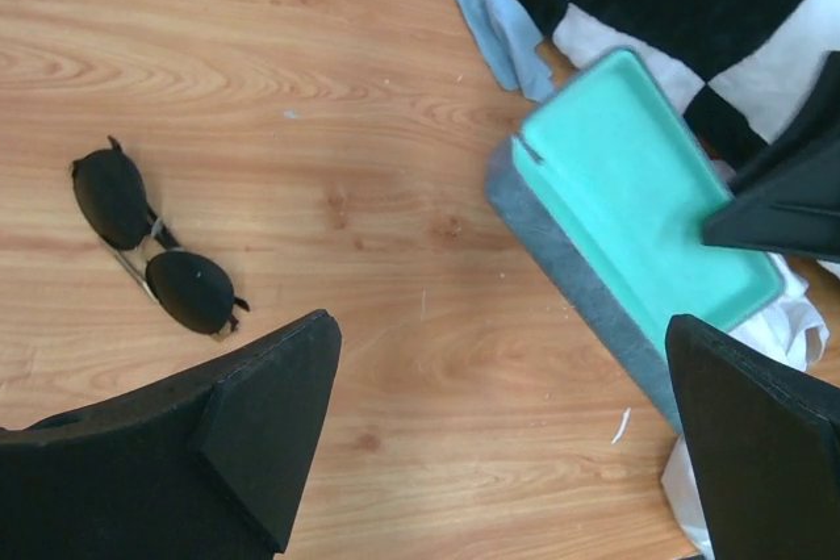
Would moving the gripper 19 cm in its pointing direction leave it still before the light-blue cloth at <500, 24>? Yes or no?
Yes.
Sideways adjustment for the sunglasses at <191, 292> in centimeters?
Left: 19.5 cm.
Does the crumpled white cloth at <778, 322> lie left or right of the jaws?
Right.
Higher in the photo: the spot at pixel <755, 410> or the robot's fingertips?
The robot's fingertips.
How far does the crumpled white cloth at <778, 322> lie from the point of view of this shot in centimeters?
49.7 cm.
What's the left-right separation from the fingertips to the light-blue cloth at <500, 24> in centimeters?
Left: 1.0 cm.
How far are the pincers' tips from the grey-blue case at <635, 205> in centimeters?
15.6 cm.
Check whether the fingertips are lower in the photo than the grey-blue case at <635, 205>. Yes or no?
Yes.
